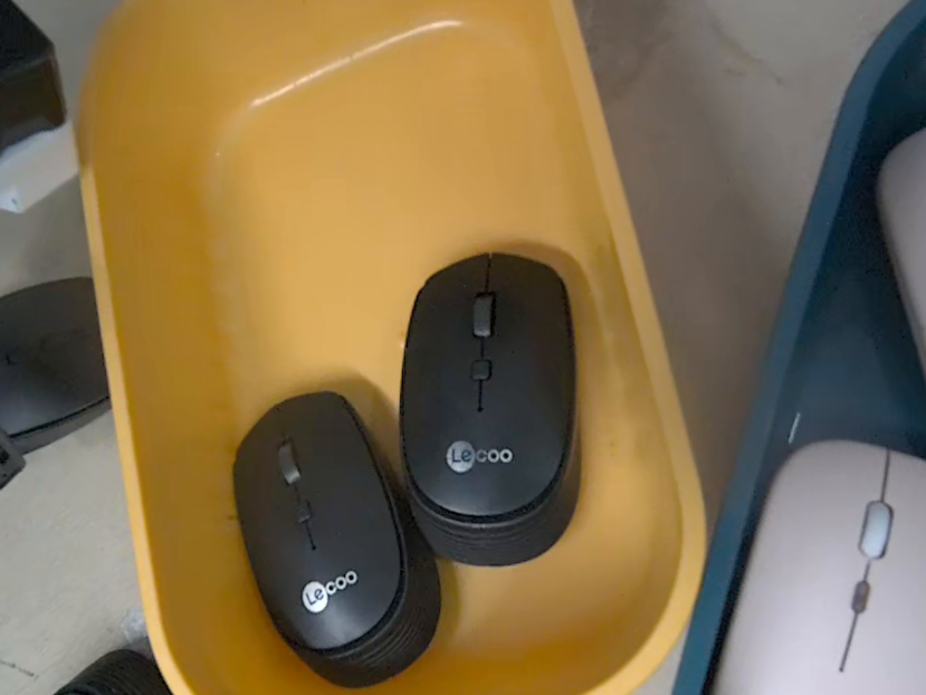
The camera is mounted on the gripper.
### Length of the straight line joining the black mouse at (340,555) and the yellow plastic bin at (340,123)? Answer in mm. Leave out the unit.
164

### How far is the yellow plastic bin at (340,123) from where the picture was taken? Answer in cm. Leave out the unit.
30.3

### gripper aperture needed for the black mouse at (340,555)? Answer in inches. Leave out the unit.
2.3

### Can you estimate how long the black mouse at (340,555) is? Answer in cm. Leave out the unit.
9.7

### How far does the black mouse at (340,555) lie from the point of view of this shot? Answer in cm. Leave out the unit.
25.0

